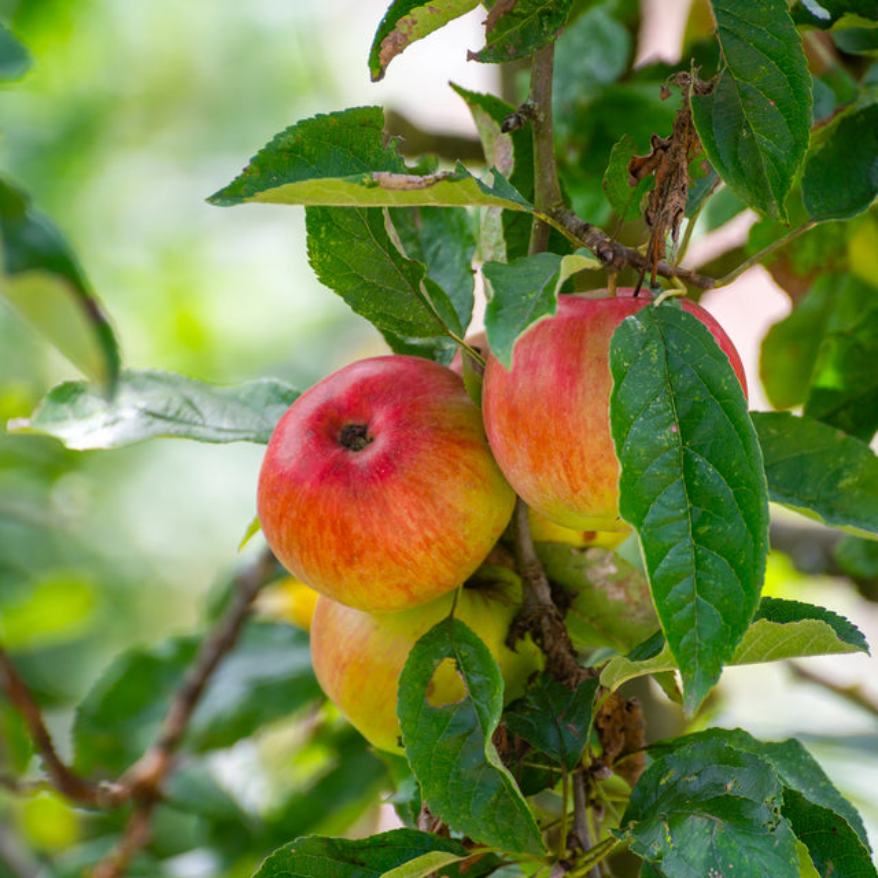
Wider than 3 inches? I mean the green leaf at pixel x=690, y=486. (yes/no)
No

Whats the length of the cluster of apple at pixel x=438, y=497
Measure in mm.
145 millimeters

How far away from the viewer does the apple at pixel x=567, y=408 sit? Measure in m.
0.416 meters

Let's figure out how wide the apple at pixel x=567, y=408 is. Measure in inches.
2.8 inches

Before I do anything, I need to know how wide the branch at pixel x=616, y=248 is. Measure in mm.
7 millimeters

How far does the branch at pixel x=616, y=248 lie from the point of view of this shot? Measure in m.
0.418 meters

